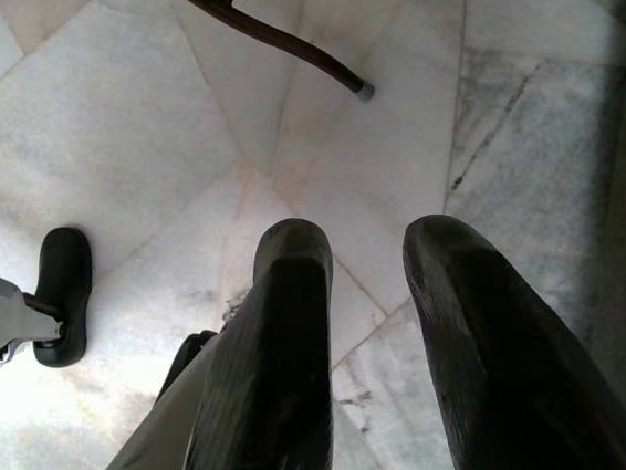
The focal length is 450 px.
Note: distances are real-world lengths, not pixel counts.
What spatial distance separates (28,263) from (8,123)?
0.678 feet

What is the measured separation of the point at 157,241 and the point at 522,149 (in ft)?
1.834

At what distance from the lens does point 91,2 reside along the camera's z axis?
2.063 feet

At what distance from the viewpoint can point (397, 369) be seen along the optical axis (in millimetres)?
667

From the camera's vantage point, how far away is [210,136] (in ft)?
2.114

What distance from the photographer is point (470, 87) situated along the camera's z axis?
67.1 cm

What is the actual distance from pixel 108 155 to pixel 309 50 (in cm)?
32.4

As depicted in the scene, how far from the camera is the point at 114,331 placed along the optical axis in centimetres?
64.3

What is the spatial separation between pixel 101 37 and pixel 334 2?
347 millimetres

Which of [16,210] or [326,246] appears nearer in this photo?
[326,246]

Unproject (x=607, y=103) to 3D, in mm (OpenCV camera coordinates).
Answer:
(448, -201, 685)

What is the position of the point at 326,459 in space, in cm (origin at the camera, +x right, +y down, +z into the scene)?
(0.2, 3.4, 6.8)

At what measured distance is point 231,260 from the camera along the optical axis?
2.133 ft

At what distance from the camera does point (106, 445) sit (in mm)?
647

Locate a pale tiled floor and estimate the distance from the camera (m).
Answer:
(113, 125), 0.637 m

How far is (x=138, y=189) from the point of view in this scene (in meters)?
0.641
